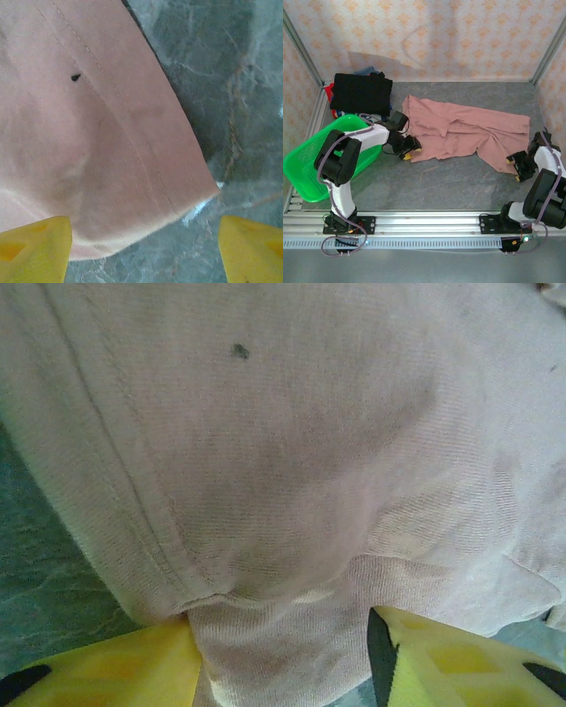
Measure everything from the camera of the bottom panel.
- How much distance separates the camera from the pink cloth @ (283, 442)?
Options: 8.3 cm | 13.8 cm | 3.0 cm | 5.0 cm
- 8.3 cm
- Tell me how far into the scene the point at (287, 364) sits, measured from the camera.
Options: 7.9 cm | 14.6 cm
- 7.9 cm
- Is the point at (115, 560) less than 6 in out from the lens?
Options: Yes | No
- Yes
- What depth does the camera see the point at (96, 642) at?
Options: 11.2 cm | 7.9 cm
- 7.9 cm
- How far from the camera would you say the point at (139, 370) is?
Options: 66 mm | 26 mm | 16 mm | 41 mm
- 66 mm
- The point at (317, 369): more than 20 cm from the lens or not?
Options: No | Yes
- No
